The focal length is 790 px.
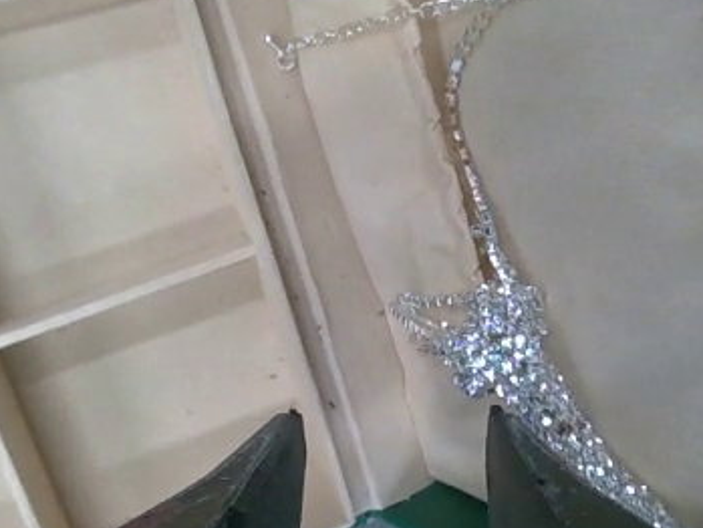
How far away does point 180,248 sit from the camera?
0.805 ft

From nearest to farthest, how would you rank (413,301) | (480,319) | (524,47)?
(524,47)
(480,319)
(413,301)

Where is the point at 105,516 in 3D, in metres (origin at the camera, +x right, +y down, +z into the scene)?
(-0.077, 0.079, 0.248)

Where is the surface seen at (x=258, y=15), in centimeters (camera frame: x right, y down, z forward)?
(-2.1, -5.8, 19.1)

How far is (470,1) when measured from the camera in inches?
5.59

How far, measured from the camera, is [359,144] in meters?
0.176

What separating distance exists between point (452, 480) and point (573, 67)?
11.9cm

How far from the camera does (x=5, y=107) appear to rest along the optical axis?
9.10 inches

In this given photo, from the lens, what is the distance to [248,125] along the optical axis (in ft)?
0.647

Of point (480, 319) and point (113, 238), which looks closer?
point (480, 319)

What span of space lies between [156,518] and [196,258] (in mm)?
142

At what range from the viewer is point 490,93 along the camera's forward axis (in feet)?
0.481

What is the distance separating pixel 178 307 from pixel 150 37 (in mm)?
80

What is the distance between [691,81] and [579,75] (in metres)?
0.021

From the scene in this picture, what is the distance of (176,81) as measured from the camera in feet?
0.788

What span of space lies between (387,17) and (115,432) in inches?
6.19

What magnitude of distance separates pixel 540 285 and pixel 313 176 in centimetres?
7.2

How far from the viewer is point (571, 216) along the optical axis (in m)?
0.137

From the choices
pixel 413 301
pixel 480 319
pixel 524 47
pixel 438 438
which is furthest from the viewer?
pixel 438 438

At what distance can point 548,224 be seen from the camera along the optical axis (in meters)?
0.143

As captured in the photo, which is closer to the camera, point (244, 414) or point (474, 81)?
point (474, 81)

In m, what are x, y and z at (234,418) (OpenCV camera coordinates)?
(-0.037, 0.050, 0.255)
